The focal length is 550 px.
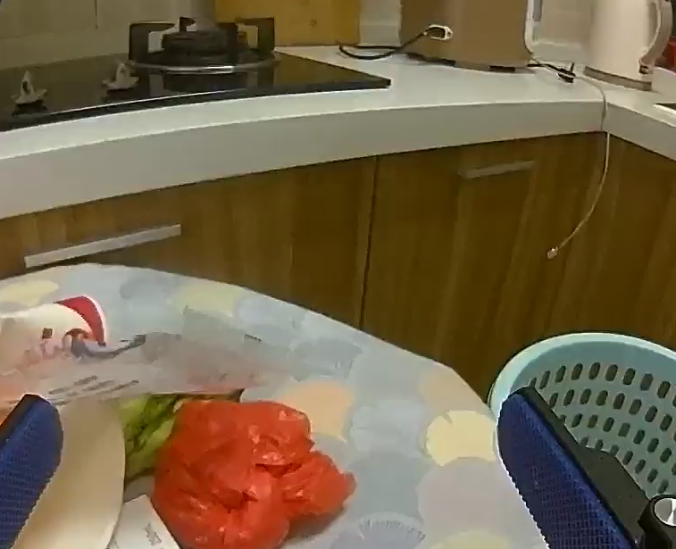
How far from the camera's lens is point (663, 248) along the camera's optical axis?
754 mm

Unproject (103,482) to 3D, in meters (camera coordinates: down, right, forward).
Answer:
(0.087, -0.094, 0.198)

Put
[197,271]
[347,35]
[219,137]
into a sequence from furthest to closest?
[347,35] → [197,271] → [219,137]

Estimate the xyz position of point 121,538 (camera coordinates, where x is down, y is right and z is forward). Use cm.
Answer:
(10.8, -8.3, 19.0)

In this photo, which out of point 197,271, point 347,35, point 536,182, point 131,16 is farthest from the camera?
point 347,35

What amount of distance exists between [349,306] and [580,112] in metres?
0.455

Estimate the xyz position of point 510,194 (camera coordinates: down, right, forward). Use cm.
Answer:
(-11.1, 24.6, 74.7)

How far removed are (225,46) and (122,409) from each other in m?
0.564

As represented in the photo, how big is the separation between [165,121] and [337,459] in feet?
1.047

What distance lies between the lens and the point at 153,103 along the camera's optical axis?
1.614 ft

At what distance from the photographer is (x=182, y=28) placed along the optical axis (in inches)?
30.61

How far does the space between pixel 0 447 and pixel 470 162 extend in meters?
0.653

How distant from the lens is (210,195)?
19.28 inches

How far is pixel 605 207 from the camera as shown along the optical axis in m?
0.832

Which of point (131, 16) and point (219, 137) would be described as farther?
point (131, 16)

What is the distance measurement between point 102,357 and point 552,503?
0.140m

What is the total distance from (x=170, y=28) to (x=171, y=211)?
0.367 metres

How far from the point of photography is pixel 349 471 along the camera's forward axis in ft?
0.934

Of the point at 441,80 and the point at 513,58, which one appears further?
the point at 513,58

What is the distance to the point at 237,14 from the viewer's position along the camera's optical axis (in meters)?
0.917

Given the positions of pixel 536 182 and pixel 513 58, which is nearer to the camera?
pixel 536 182

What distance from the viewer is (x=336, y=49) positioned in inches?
38.76

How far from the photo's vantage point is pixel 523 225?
0.801 m
